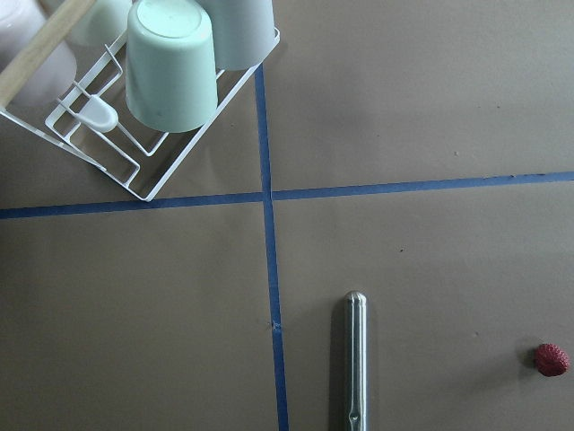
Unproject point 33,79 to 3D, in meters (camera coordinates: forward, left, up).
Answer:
(0.328, 0.200, 0.109)

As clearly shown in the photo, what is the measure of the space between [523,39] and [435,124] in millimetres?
143

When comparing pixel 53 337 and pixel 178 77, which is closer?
pixel 178 77

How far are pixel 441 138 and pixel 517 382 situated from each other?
0.264 metres

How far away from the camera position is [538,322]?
434 millimetres

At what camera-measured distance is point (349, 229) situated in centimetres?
43.4

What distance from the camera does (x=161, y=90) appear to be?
1.010 ft

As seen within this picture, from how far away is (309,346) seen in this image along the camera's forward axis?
42.1 centimetres

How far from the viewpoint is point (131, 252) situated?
42.2 cm

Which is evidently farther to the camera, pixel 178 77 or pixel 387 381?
pixel 387 381

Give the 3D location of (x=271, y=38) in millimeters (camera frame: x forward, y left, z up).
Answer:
(355, 14, 153)

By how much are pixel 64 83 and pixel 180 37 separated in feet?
0.441

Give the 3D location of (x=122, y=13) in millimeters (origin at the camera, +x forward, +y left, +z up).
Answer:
(352, 140, 173)

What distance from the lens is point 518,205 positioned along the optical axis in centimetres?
44.4

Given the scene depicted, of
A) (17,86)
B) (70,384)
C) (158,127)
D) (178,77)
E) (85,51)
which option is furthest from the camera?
(85,51)

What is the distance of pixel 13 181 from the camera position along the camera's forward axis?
1.387 feet

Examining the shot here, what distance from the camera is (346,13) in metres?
0.455

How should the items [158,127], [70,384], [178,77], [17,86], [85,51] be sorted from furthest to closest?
1. [85,51]
2. [70,384]
3. [158,127]
4. [178,77]
5. [17,86]

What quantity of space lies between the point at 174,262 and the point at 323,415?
0.213 metres

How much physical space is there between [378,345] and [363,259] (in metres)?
0.088

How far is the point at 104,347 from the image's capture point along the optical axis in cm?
41.2

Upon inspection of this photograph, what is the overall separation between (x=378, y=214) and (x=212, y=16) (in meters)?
0.245

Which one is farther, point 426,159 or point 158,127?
point 426,159
